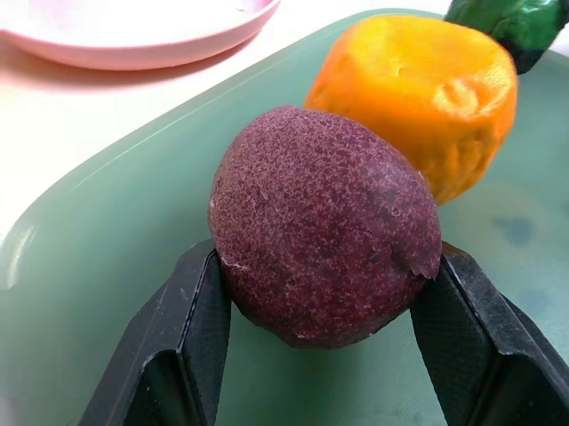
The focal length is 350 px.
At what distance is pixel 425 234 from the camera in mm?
75

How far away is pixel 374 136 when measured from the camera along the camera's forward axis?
0.087m

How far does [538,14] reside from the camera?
0.164 metres

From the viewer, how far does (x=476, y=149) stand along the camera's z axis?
10.7 cm

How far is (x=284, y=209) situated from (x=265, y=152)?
0.016m

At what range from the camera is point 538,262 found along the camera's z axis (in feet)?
0.438

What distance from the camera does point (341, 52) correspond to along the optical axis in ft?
0.377

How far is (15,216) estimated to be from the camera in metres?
0.140

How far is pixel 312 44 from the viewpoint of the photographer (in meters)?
0.225

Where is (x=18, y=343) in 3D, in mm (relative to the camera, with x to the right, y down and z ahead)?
(-84, 41, 109)

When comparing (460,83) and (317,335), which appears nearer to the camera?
(317,335)

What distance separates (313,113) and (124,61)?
5.55 inches

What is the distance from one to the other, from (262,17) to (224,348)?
7.66 inches

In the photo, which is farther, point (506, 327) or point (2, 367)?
point (2, 367)

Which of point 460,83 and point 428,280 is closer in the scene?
point 428,280

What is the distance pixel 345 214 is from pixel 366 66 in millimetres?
60

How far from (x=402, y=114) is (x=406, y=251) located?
0.161 feet

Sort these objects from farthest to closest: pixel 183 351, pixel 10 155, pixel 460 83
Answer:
pixel 10 155 > pixel 460 83 > pixel 183 351

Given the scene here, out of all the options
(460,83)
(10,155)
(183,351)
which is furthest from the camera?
(10,155)

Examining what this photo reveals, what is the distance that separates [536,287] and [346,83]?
102mm

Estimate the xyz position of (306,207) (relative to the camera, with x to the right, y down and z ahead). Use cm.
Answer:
(0.4, -0.1, 7.2)

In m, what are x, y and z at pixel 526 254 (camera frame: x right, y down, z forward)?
(0.095, 0.016, 0.135)

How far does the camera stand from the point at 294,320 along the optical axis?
72 mm
